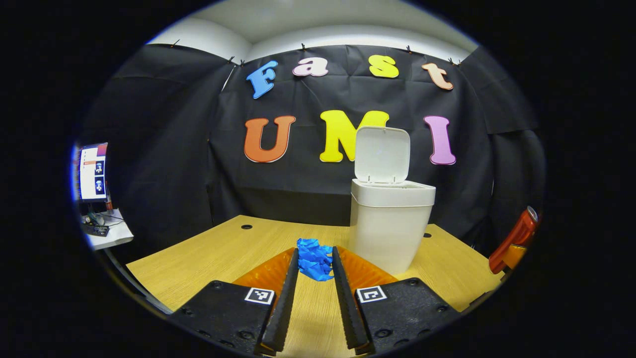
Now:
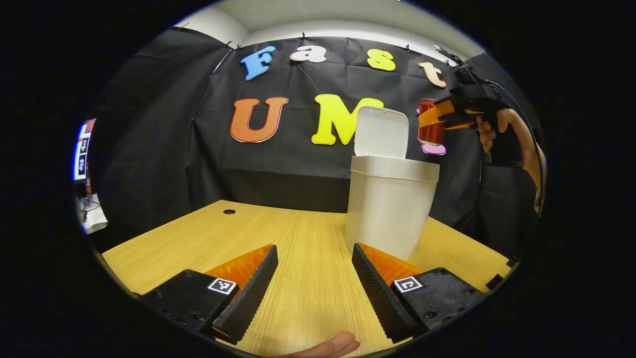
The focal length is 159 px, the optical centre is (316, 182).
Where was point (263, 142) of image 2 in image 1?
[274, 162]
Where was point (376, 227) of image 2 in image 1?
[371, 250]
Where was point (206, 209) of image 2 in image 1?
[226, 224]
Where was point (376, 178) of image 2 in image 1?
[369, 208]
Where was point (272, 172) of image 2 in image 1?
[285, 189]
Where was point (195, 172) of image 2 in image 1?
[214, 189]
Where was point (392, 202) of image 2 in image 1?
[383, 228]
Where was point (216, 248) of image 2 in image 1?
[233, 261]
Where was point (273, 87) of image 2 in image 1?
[279, 105]
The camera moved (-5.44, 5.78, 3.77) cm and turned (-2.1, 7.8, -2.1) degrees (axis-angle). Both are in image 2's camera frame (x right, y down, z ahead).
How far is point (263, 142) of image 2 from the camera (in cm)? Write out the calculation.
Same point in image 1: (274, 162)
Lens distortion: too large to triangulate
Depth: about 68.5 cm
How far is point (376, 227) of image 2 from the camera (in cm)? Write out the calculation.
Same point in image 1: (371, 250)
Lens distortion: too large to triangulate
Depth: about 29.9 cm
